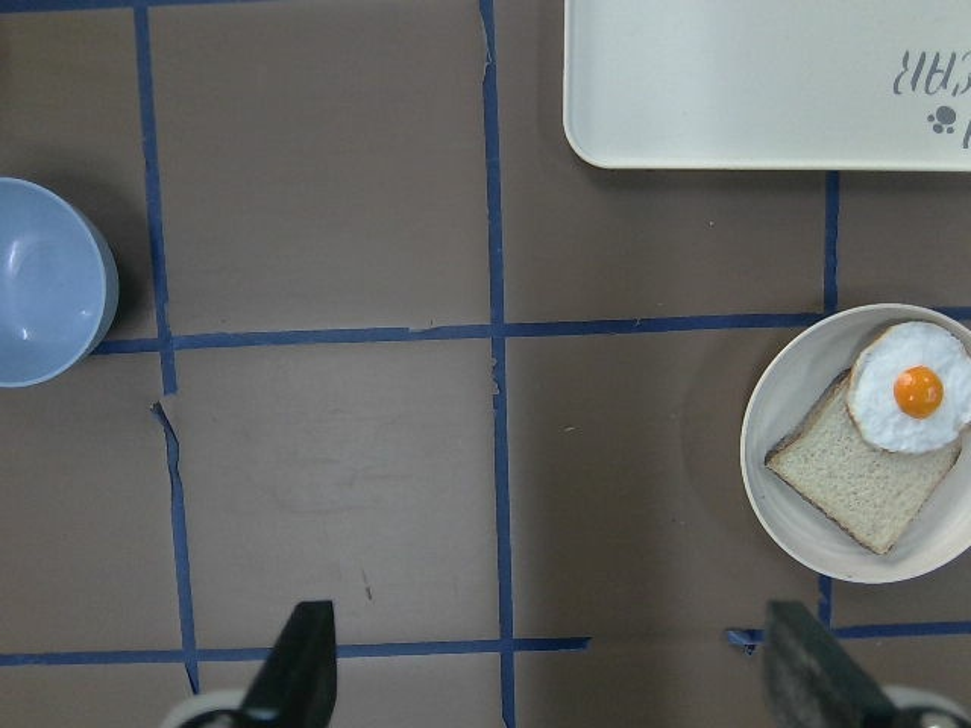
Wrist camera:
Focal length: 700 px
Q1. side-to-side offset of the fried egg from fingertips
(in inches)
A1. 10.8 inches right

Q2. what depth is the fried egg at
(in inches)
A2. about 19.0 inches

